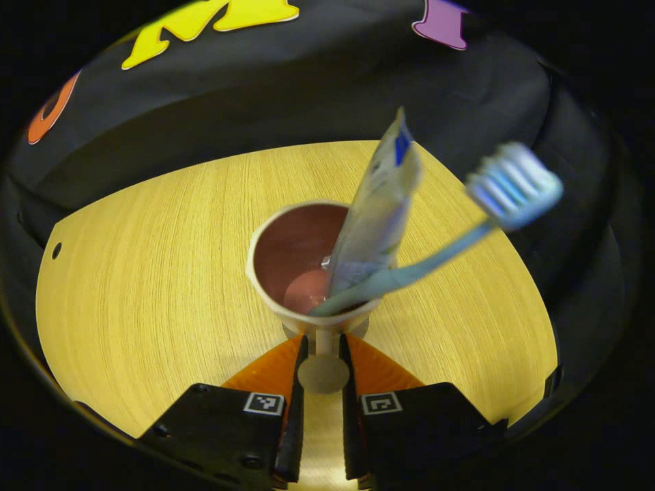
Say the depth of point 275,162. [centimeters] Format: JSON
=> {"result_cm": 39.7}
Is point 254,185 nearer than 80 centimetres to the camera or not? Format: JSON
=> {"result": true}
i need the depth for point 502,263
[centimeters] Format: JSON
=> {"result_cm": 28.3}
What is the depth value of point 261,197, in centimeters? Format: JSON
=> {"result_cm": 34.1}
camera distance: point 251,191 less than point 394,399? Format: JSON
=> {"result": false}
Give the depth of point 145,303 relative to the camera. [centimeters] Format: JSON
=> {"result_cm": 22.3}
